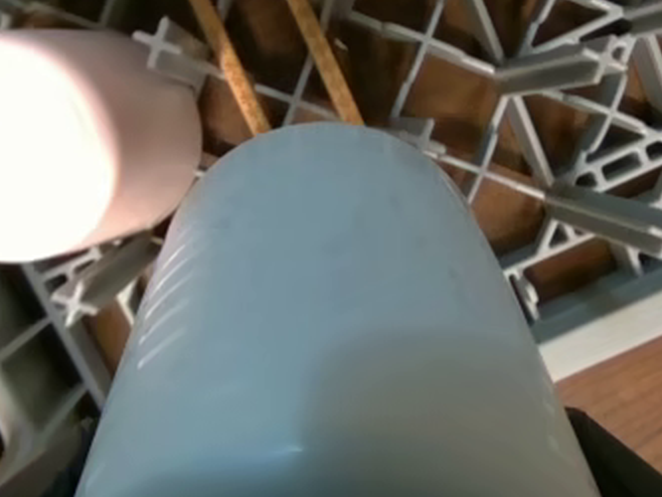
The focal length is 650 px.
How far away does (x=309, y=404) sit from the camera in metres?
0.062

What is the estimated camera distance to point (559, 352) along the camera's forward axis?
0.255 metres

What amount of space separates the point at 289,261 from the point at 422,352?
0.068 ft

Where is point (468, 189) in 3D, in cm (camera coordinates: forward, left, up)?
(25.1, -5.3, 2.3)

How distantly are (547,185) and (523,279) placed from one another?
0.126ft

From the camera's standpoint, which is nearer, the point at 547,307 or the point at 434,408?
the point at 434,408

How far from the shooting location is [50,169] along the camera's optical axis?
15.5cm

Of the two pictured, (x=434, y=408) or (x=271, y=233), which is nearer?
(x=434, y=408)

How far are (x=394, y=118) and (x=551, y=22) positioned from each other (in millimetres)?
70

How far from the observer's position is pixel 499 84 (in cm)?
24.8

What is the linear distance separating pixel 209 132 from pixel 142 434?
208 millimetres

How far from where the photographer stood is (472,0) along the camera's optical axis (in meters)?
0.240

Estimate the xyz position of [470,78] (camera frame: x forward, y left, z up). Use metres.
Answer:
(0.261, -0.056, 0.069)

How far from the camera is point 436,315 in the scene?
73 mm

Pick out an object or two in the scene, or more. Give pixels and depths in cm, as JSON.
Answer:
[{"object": "blue cup", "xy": [340, 378], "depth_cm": 6.4}, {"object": "white cup", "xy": [24, 148], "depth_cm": 15.3}, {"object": "chopsticks", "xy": [211, 18], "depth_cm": 22.9}]

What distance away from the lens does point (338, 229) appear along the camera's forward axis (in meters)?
0.085

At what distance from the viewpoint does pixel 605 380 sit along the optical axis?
0.290 meters

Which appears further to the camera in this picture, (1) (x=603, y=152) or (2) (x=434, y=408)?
(1) (x=603, y=152)
